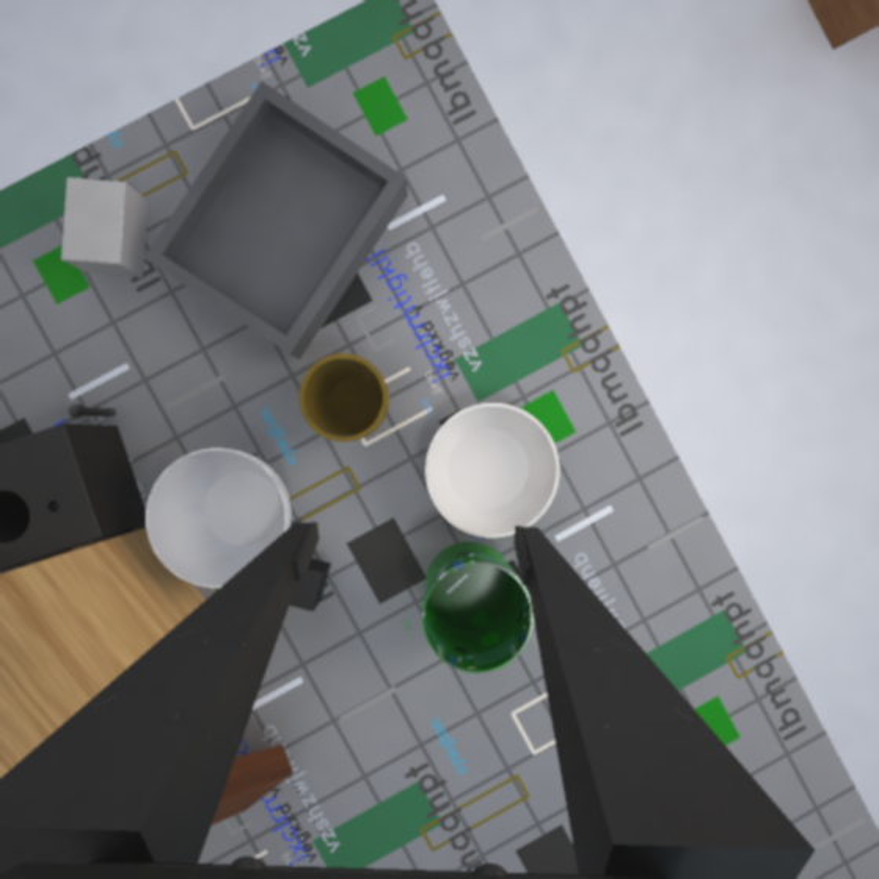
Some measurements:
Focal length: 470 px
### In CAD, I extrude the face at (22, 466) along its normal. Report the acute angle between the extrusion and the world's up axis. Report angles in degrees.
0

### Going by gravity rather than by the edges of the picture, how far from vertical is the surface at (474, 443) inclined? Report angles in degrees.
90

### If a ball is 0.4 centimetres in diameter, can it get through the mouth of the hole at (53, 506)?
Yes

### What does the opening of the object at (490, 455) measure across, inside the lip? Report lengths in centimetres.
8.4

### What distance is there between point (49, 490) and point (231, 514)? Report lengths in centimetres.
10.1

